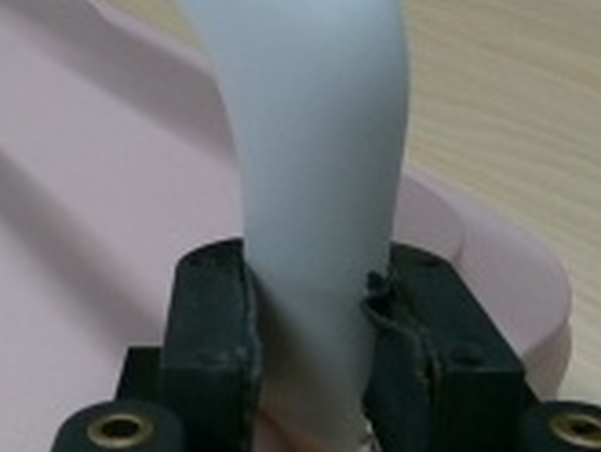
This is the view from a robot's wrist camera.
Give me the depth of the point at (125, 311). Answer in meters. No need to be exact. about 0.12 m
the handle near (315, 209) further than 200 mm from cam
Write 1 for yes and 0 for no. 0
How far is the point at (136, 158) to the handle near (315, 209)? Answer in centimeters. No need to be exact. about 9 cm
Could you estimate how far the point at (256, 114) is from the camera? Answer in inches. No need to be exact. about 3 in
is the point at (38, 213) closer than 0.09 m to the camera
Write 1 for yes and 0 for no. 0
